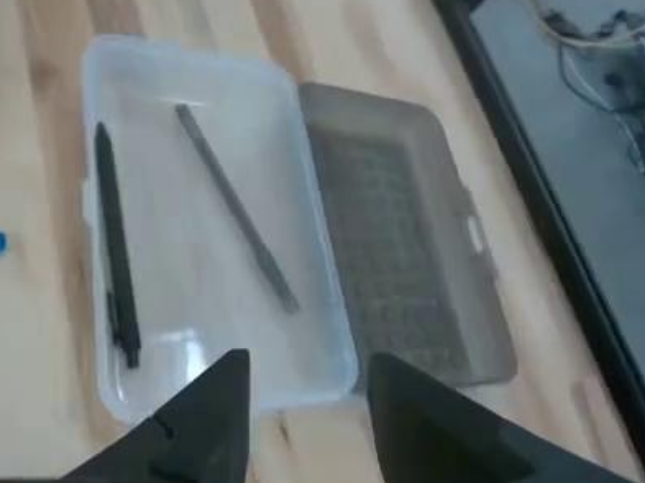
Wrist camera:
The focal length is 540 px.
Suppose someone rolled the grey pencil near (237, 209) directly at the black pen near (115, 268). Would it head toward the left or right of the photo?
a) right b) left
b
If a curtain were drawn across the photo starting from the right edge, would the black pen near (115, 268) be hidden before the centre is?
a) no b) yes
a
